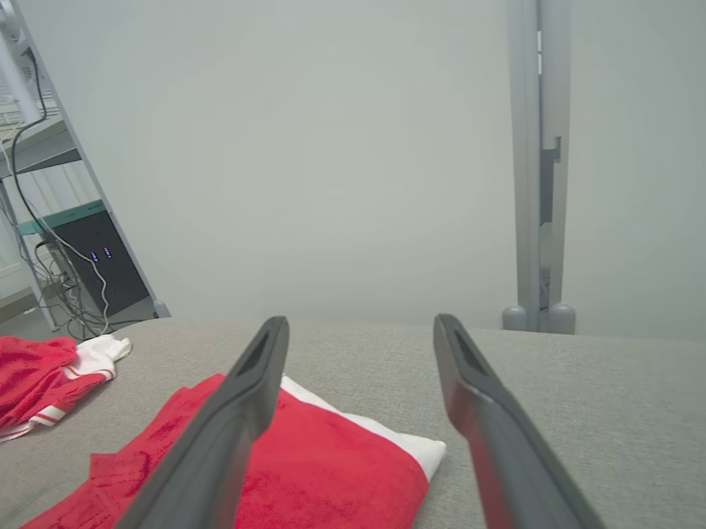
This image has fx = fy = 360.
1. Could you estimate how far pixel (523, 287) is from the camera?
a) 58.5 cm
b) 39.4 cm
a
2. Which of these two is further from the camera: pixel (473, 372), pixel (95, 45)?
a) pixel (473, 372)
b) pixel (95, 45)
b
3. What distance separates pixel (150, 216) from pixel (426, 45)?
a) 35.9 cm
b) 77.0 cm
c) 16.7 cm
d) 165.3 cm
b
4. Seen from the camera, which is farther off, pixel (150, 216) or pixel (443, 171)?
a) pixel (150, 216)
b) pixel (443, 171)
a
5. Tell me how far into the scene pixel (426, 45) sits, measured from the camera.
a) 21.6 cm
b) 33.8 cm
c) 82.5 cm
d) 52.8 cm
d
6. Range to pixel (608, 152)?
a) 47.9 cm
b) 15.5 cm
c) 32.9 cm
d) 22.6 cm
a
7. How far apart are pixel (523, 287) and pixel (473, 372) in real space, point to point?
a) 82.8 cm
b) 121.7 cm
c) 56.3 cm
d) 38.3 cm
c
